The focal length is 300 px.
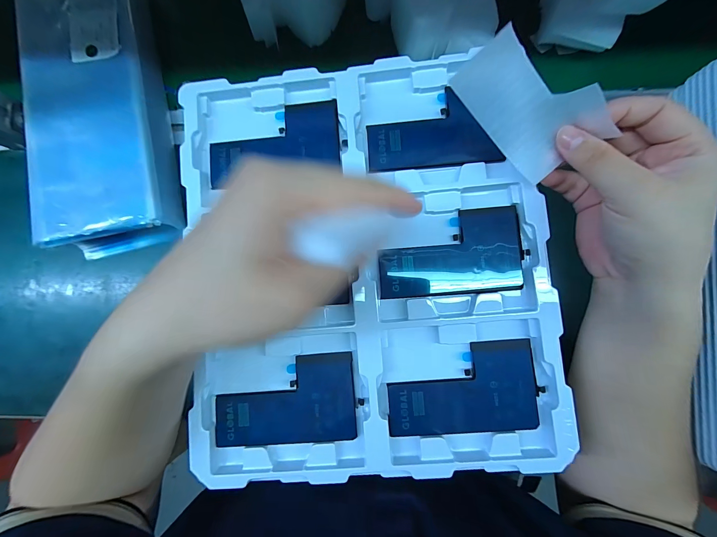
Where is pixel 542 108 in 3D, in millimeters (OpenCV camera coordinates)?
(117, -101, 191)

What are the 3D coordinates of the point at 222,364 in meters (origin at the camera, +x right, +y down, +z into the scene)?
(-0.109, 0.077, 0.242)

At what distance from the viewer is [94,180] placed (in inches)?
11.79

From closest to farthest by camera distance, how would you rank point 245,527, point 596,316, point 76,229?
1. point 245,527
2. point 596,316
3. point 76,229

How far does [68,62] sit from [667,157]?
0.520 metres

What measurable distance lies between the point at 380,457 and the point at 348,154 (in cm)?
23.1

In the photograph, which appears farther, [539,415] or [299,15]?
[299,15]

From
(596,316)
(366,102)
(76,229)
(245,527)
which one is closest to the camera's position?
(245,527)

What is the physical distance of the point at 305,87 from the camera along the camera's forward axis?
0.252 meters

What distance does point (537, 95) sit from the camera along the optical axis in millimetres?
188

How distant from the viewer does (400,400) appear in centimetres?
22.8

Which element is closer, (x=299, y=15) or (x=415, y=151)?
(x=415, y=151)

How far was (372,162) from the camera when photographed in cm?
24.5

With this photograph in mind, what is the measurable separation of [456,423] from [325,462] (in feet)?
0.333

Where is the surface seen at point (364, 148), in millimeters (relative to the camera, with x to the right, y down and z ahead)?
(5, -99, 248)

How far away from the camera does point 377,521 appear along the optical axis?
205 mm

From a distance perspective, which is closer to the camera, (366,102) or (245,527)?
(245,527)

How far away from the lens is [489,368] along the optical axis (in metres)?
0.228

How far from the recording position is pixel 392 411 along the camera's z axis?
0.229m

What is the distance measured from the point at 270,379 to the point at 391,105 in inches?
9.56

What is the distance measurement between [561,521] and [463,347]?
0.459 feet

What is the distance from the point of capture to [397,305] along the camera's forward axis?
0.234m

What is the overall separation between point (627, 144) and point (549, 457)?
8.70 inches
